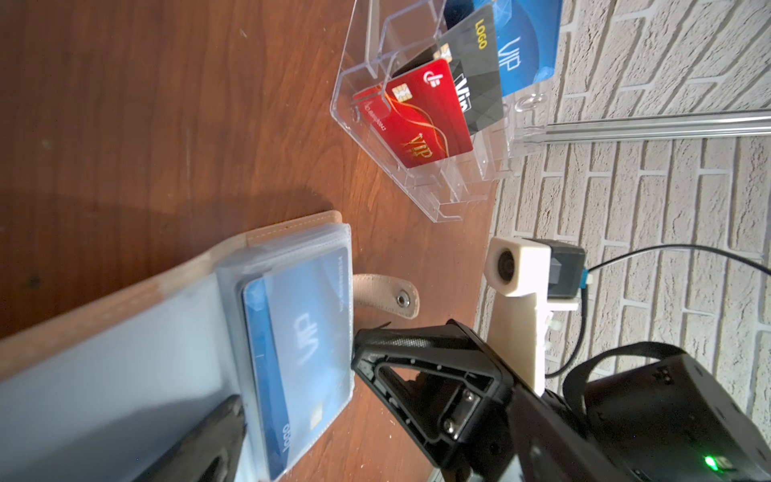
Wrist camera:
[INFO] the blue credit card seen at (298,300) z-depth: 11.2 cm
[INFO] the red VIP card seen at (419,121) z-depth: 17.5 cm
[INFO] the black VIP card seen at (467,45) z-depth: 14.3 cm
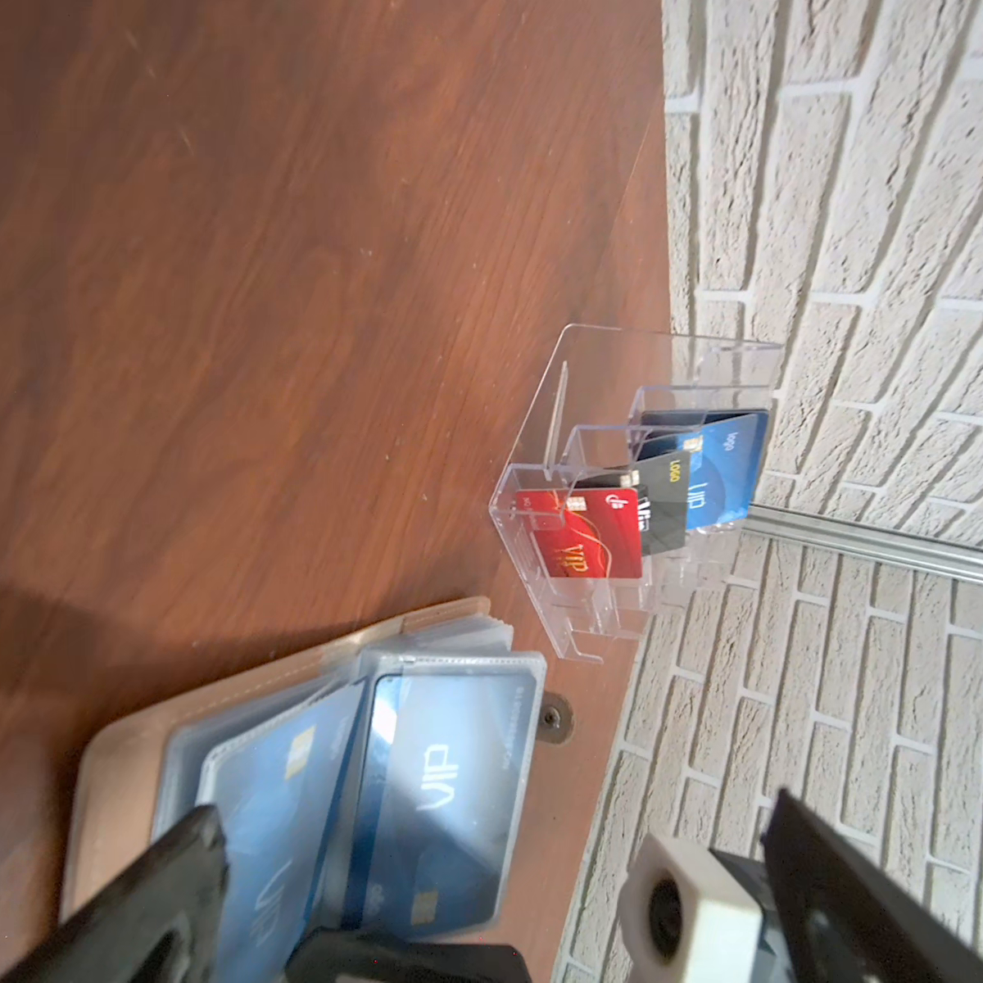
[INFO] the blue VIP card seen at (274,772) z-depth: 12.3 cm
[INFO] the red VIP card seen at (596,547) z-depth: 27.5 cm
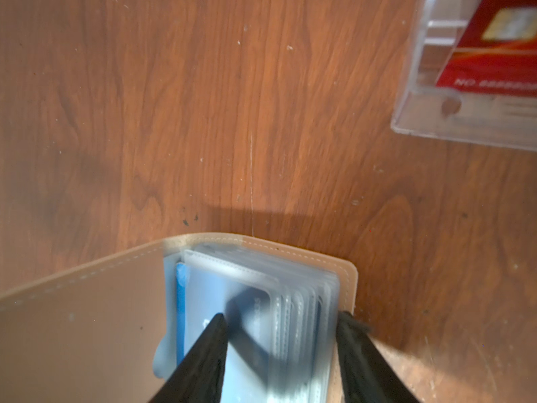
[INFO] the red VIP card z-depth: 5.9 cm
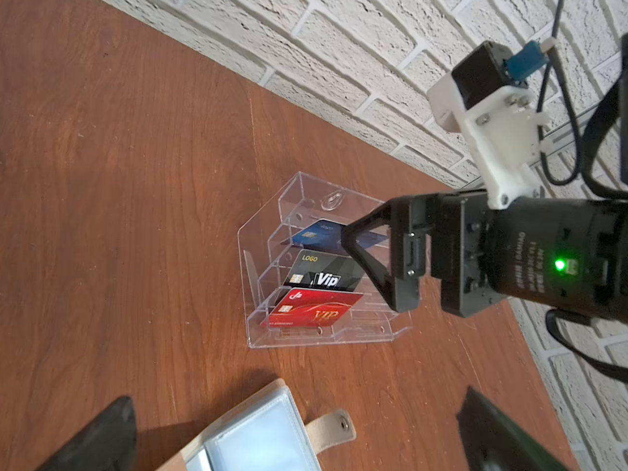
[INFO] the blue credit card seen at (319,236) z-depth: 27.2 cm
